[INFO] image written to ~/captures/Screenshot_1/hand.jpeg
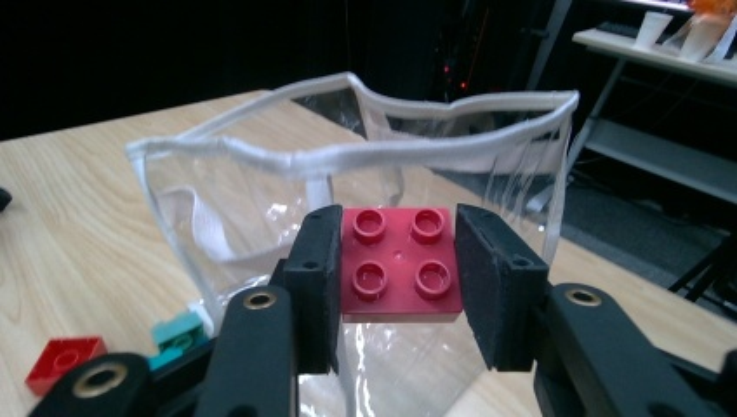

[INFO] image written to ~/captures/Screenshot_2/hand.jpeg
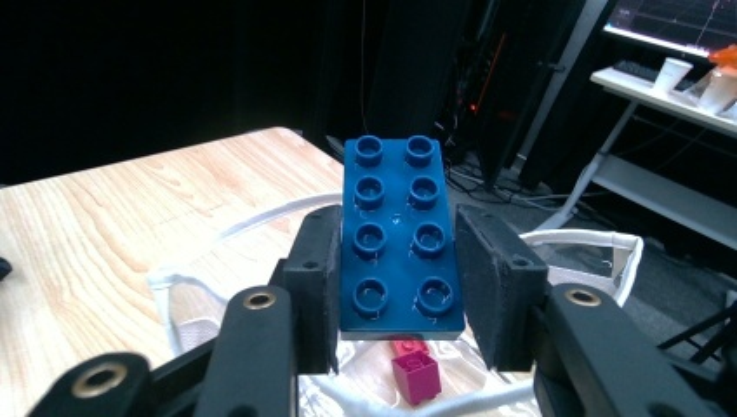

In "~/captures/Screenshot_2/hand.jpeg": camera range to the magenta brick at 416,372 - 32 centimetres
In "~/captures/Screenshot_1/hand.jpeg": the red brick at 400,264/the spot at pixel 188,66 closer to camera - the red brick at 400,264
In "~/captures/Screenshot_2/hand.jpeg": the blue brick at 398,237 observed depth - 11 centimetres
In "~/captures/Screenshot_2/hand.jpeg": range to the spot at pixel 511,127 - 162 centimetres
